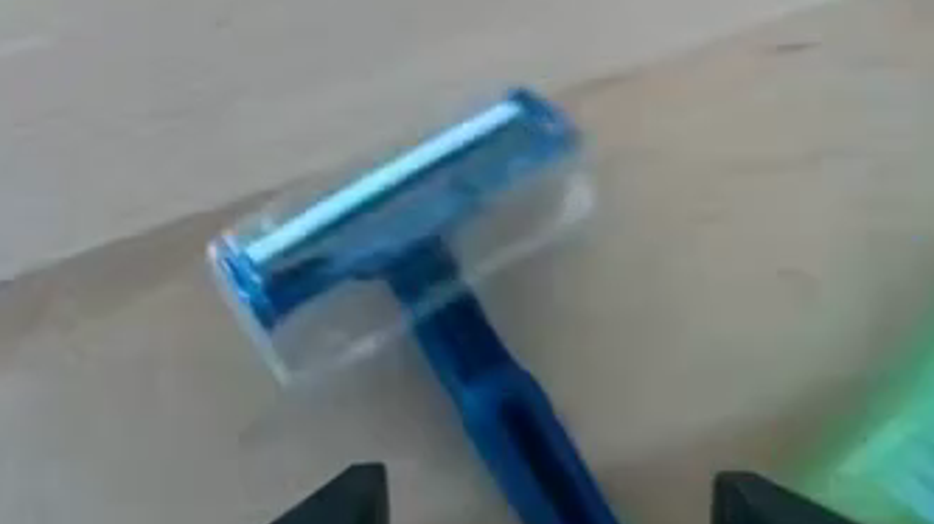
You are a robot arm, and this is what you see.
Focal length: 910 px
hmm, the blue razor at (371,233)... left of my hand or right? left
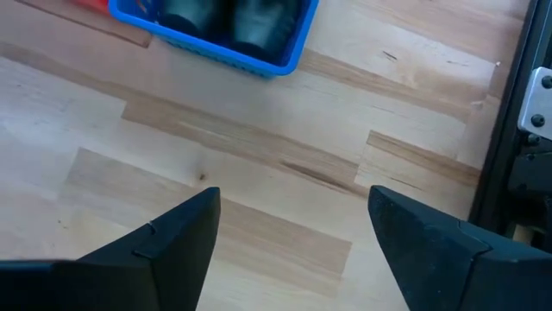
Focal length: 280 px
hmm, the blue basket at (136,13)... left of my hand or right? left
